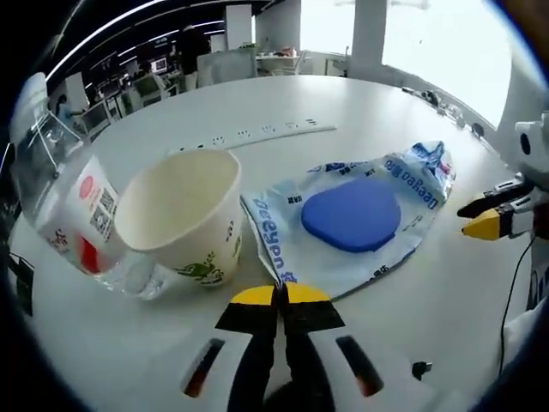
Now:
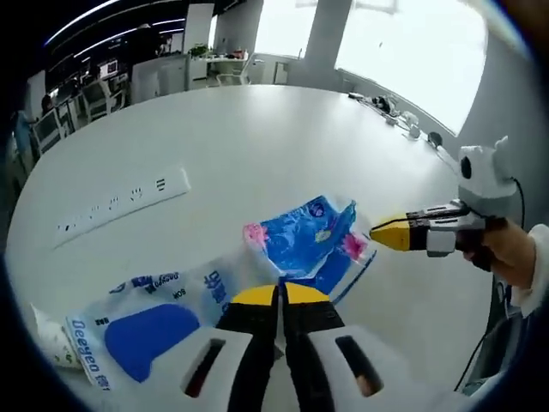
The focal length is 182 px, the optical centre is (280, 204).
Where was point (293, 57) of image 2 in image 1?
[340, 54]
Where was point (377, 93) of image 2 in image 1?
[425, 88]
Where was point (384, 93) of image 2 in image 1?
[431, 88]
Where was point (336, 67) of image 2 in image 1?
[383, 63]
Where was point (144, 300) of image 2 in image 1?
[337, 179]
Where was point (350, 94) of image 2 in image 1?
[403, 88]
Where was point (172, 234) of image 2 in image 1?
[342, 147]
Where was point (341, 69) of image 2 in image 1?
[388, 65]
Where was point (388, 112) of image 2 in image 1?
[436, 104]
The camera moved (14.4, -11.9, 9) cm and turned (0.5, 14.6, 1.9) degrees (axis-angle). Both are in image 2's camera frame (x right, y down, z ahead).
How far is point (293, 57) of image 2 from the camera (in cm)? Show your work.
Match in image 1: (340, 54)
Lens distortion: too large to triangulate
Depth ≈ 232.1 cm
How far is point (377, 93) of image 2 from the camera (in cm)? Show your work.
Match in image 1: (425, 88)
Lens distortion: too large to triangulate
Depth ≈ 159.6 cm
